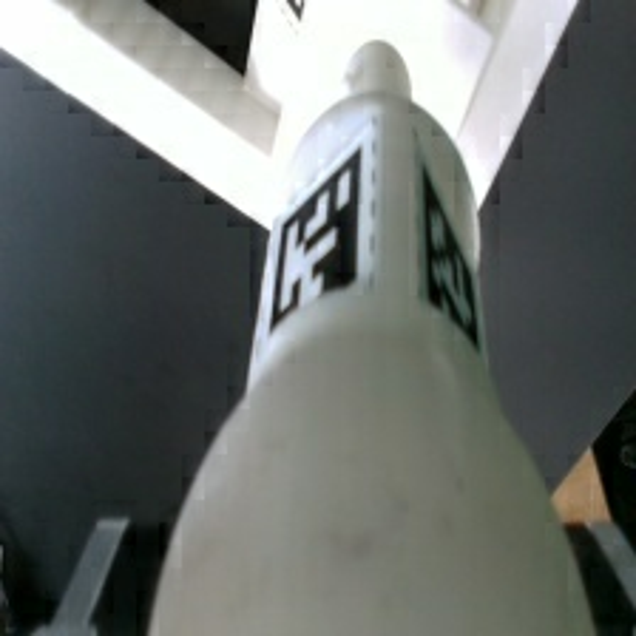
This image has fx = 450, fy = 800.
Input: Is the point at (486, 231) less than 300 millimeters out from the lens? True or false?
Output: true
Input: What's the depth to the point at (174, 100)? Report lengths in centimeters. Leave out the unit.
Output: 18.7
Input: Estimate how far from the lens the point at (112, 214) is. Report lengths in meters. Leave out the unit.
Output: 0.246
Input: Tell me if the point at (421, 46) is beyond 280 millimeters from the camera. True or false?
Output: false
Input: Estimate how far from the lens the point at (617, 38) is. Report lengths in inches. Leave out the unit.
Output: 7.8
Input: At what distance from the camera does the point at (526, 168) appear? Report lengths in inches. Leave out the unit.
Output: 8.9
